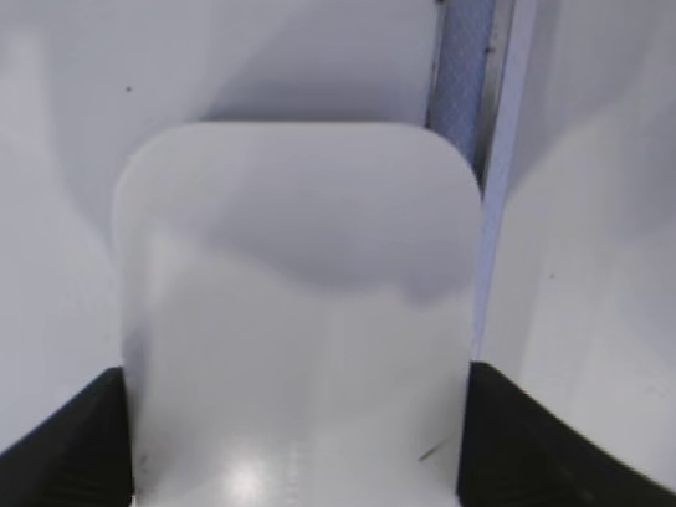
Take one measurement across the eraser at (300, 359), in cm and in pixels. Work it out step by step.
Actual size ≈ 6.0 cm
Opposite edges: (123, 359), (469, 359)
Size in pixels = 469 − 123 = 346 px
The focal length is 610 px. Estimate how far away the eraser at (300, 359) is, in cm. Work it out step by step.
Depth = focal length × actual size ÷ size in pixels = 610 × 6.0 ÷ 346 = 10.6 cm
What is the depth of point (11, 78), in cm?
11.9
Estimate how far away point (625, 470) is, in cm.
8.2
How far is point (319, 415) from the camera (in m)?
0.107
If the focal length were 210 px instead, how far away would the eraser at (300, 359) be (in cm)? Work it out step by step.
Depth = focal length × actual size ÷ size in pixels = 210 × 6.0 ÷ 346 = 3.6 cm
